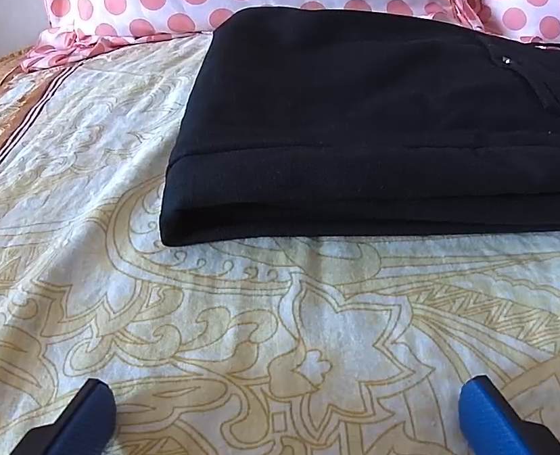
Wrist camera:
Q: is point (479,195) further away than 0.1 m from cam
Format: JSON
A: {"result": true}
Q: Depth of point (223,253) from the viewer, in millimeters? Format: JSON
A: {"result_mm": 154}
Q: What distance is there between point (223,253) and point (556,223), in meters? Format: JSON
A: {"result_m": 0.143}
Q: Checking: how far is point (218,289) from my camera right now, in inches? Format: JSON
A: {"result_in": 5.6}
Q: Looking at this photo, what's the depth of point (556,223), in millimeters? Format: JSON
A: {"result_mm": 155}
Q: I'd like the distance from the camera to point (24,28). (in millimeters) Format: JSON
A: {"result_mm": 485}
